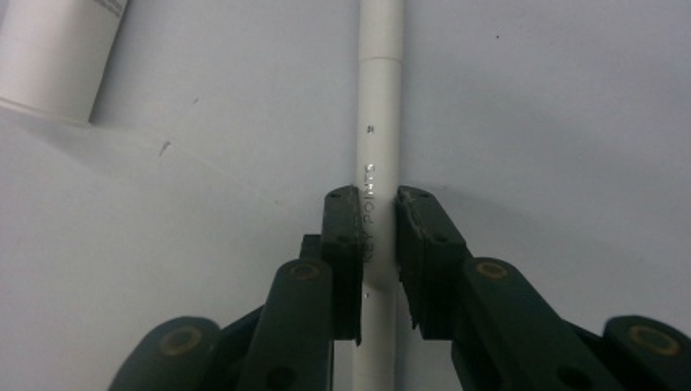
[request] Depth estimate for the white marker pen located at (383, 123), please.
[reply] 0.09 m
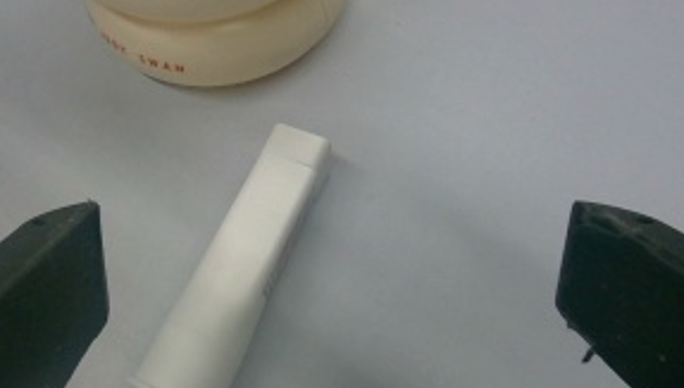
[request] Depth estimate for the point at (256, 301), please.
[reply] 0.14 m
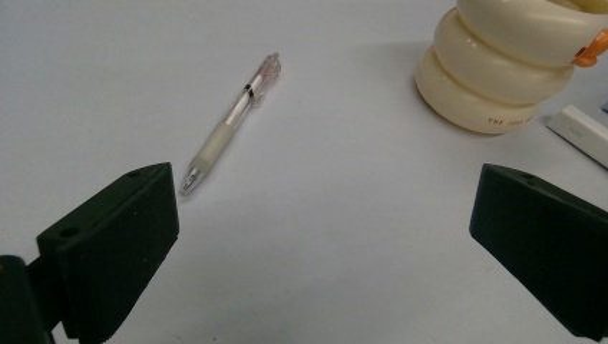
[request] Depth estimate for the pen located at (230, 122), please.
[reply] 0.20 m
